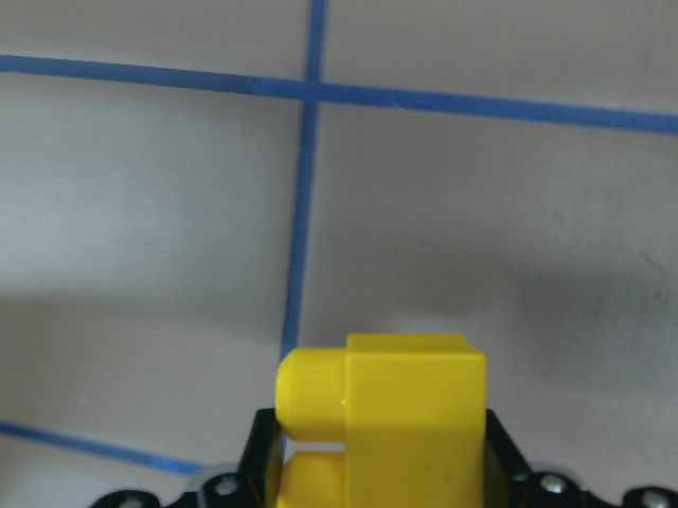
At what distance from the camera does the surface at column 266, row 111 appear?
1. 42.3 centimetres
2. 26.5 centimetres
2. 26.5 centimetres

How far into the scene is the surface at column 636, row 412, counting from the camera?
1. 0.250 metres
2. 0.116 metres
1. 0.250 metres

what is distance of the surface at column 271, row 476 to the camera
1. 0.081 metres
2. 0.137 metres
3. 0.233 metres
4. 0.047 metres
2. 0.137 metres

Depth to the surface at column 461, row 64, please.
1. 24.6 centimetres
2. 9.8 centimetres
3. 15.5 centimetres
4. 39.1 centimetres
1. 24.6 centimetres

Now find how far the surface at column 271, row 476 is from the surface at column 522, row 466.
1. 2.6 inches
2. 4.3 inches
1. 2.6 inches

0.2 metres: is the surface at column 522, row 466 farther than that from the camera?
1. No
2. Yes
1. No

